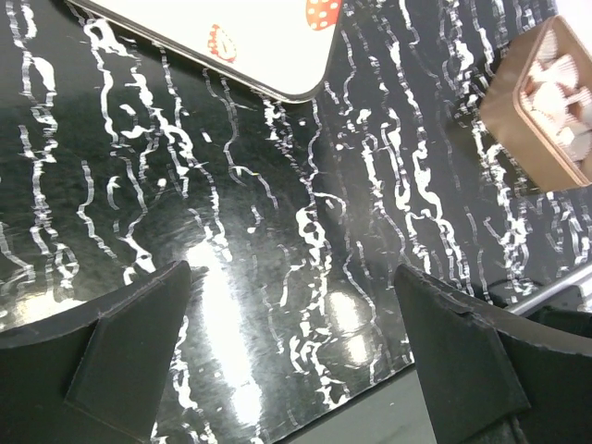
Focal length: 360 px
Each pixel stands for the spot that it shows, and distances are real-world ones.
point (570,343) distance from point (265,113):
33.3 centimetres
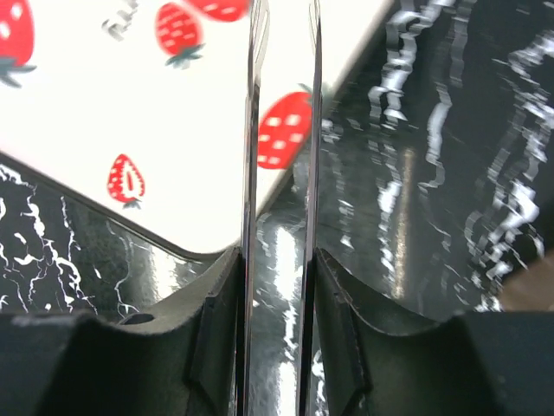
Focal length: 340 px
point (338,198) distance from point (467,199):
11.6 centimetres
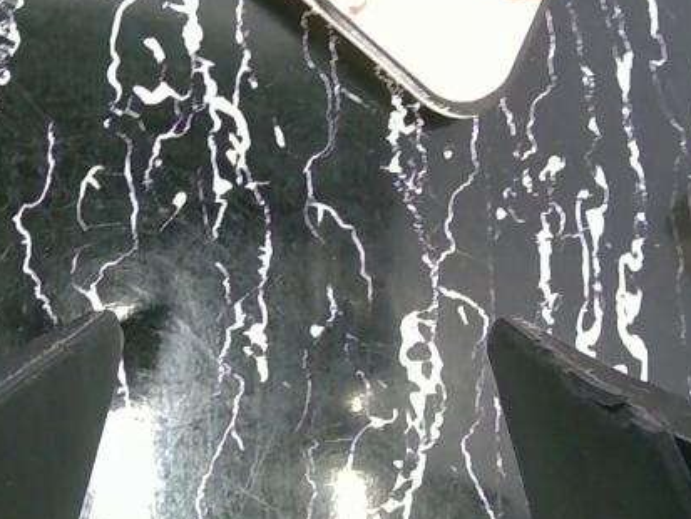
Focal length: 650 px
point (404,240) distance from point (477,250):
5.0 centimetres
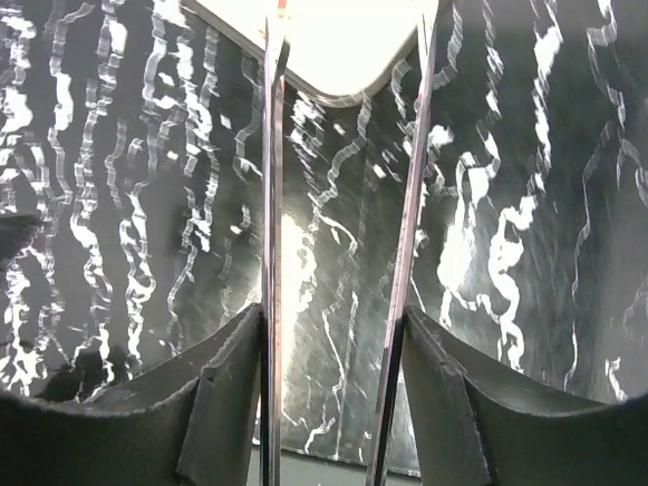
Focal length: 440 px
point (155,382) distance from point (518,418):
6.3 centimetres
